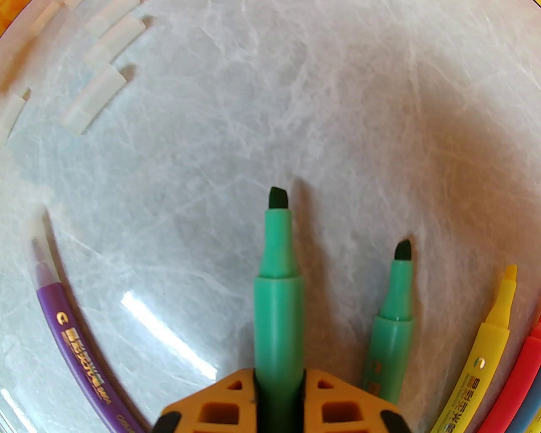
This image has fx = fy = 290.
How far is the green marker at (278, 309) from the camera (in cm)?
8.3
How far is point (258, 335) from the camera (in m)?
0.078
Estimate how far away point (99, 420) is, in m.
0.097
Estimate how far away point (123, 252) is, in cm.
10.2
